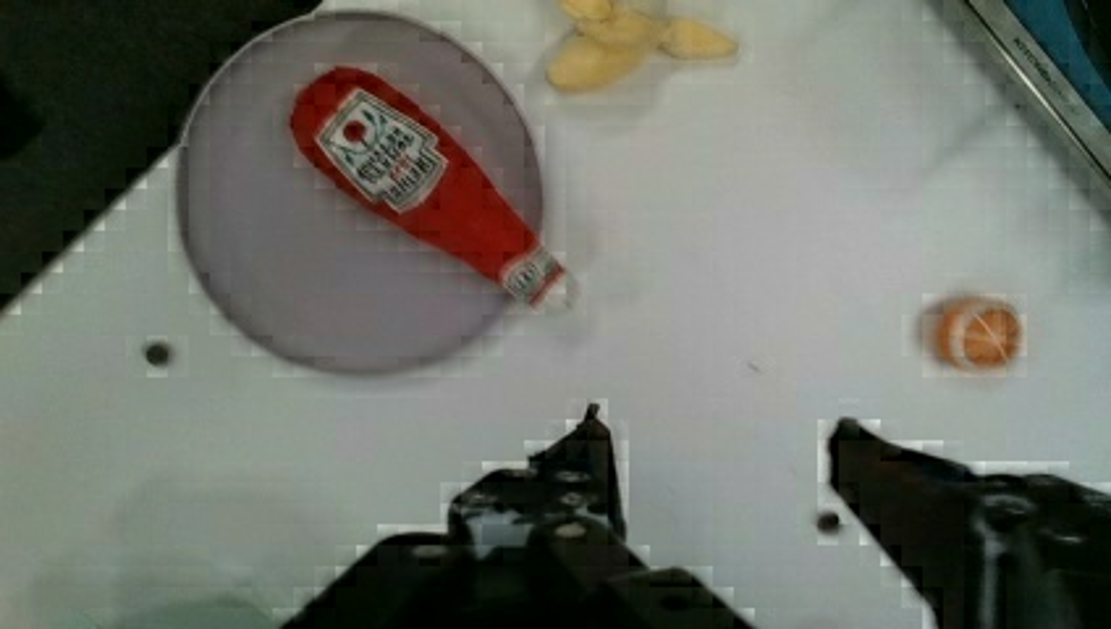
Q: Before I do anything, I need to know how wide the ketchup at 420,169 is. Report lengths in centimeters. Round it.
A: 6 cm
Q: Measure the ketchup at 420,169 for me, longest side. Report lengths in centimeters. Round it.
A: 20 cm
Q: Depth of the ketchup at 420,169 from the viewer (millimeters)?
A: 484 mm
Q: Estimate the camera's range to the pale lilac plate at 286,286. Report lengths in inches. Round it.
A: 20 in
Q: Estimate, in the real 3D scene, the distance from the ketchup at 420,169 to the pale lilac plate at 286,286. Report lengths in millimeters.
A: 117 mm
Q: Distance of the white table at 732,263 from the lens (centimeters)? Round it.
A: 56 cm
